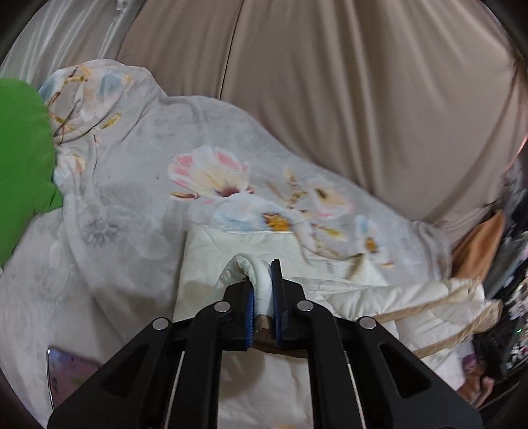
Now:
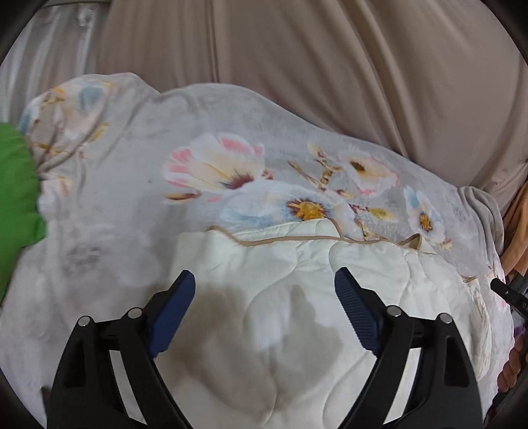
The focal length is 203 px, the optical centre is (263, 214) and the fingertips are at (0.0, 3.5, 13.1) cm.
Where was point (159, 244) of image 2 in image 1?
[168, 229]
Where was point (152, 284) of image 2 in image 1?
[164, 259]
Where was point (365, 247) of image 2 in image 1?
[315, 253]
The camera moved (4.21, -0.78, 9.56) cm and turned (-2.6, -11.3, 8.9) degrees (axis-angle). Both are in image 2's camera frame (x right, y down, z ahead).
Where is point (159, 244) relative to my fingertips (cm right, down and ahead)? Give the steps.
In image 1: (168, 229)
Lens distortion: large, but it mostly cancels out here
With the camera's turn undone = (168, 229) rotated by (2.6, 11.3, -8.9) degrees = (216, 230)
Parallax in x = 216 - 159 = 57 px
Pixels from centre = 216 - 263 = -47 px
Depth = (focal length × move right - pixels from centre × move ahead) / parallax = (203 × 4.21 - (-47) × 9.56) / 57 = (854.63 - (-449.32)) / 57 = 1303.95 / 57 = 22.9 cm
Right of the camera ≈ -13.1 cm
Down from the camera ≈ 3.7 cm
From the fingertips = (right, down, depth) - fingertips = (-13.1, 3.7, 22.9) - (0.0, 3.5, 13.1) = (-13.1, 0.2, 9.8) cm
Between the fingers? no
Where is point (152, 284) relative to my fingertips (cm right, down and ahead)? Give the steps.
In image 1: (164, 259)
Lens distortion: too large to triangulate
Depth ≈ 18.3 cm
Right of the camera ≈ -11.7 cm
Down from the camera ≈ 7.4 cm
From the fingertips = (right, down, depth) - fingertips = (-11.7, 7.4, 18.3) - (0.0, 3.5, 13.1) = (-11.7, 3.9, 5.2) cm
Between the fingers? no
